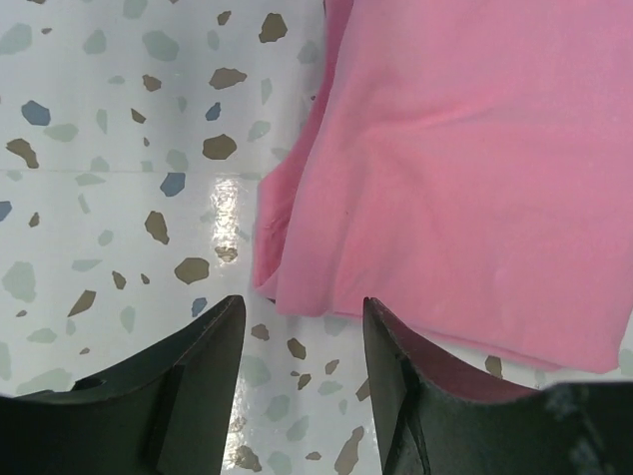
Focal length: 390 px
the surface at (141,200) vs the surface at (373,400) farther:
The surface at (141,200)
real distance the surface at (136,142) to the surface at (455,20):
190 mm
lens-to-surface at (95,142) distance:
215 mm
